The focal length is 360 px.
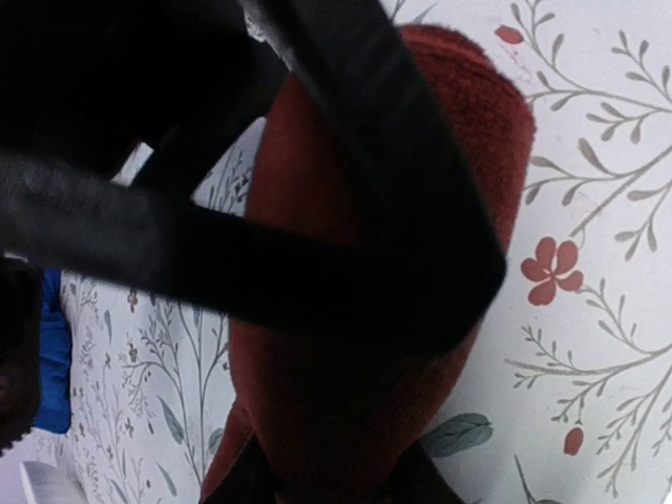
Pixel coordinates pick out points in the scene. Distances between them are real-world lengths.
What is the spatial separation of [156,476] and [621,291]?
25.6 centimetres

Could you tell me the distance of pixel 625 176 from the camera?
0.247ft

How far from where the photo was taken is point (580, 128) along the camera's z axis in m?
0.08

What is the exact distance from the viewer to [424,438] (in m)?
0.10

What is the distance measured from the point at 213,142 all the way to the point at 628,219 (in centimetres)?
11.9

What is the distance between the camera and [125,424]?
0.671 feet

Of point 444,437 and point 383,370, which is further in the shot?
point 444,437

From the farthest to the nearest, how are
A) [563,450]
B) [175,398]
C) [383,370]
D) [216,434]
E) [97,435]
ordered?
[97,435], [175,398], [216,434], [563,450], [383,370]

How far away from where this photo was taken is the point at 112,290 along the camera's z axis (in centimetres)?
22.8

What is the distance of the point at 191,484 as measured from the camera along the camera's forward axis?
158 millimetres

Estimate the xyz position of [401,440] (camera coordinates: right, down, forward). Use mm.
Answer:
(13, 36, 60)

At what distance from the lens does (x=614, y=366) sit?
2.81 inches

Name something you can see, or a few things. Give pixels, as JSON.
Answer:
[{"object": "dark brick-red towel", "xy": [347, 189]}]

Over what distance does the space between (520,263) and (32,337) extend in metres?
0.14

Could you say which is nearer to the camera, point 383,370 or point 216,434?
point 383,370

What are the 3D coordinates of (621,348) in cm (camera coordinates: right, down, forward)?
(7.7, 2.7, 7.1)

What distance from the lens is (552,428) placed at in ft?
0.26

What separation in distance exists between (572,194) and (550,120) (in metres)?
0.02
